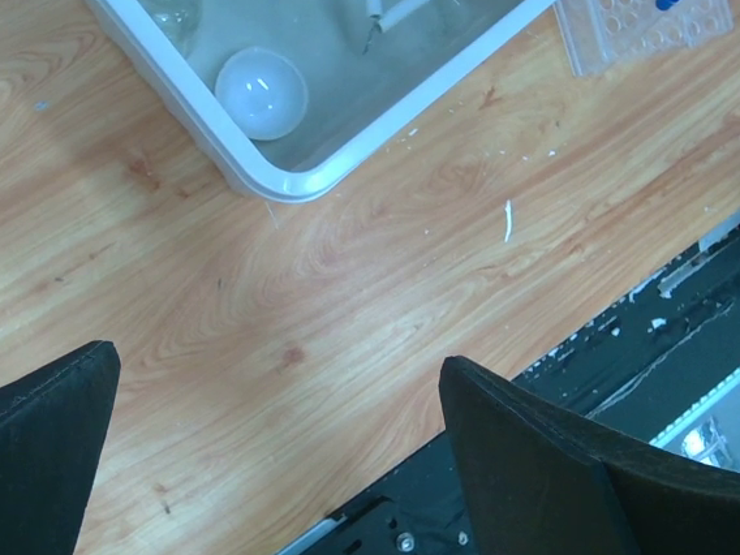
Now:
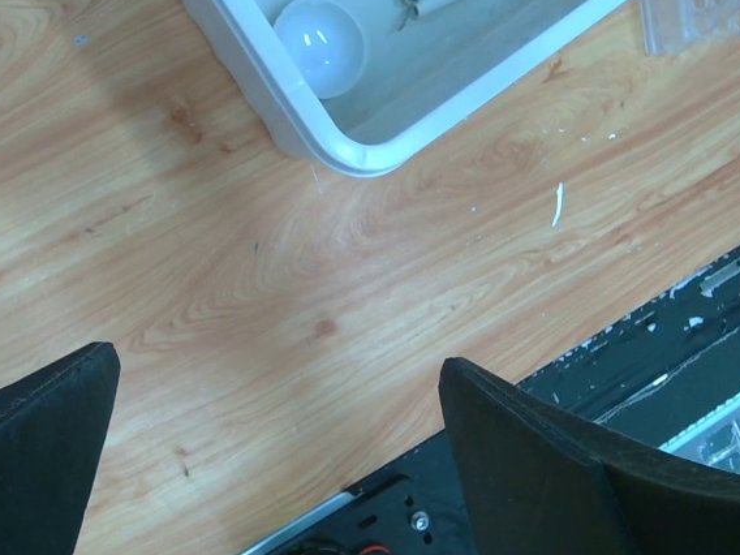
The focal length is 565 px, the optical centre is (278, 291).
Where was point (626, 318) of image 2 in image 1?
[589, 325]
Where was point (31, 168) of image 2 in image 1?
[1, 225]
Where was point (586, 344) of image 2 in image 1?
[553, 353]
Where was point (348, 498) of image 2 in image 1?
[332, 524]
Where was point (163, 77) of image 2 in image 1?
[120, 133]
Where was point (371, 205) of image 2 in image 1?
[327, 235]
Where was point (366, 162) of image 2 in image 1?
[296, 188]
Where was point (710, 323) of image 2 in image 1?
[673, 323]
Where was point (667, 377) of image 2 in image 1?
[637, 379]
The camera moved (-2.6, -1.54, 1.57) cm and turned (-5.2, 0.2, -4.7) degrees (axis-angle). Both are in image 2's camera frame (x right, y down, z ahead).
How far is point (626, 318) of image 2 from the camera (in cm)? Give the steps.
In image 1: (589, 325)
Lens distortion: small
With the camera's turn undone = (589, 325) rotated by (5.2, -0.2, 4.7) degrees = (584, 299)
Shift in x = 584 - 626 = -42 px
Pixels from centre = 584 - 278 = 306 px
Depth = (focal length * move right - pixels from centre * move ahead) / shift = (565 * (-2.6) - 306 * 1.57) / (-42) = (-1469 - 480.42) / (-42) = -1949.42 / (-42) = 46.4 cm
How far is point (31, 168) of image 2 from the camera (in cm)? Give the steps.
In image 1: (1, 225)
Lens distortion: small
With the camera's turn undone = (1, 225) rotated by (5.2, -0.2, 4.7) degrees = (2, 149)
Shift in x = 2 - 31 = -29 px
Pixels from centre = 2 - 278 = -276 px
Depth = (focal length * move right - pixels from centre * move ahead) / shift = (565 * (-2.6) - (-276) * 1.57) / (-29) = (-1469 - (-433.32)) / (-29) = -1035.68 / (-29) = 35.7 cm
